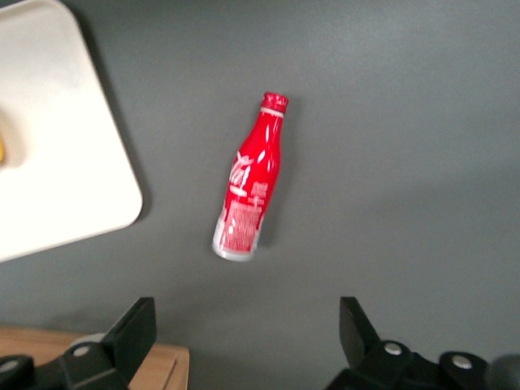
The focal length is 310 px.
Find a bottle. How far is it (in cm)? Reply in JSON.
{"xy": [255, 168], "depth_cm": 33.2}
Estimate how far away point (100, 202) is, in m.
0.389
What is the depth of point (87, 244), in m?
0.403
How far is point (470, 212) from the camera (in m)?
0.389
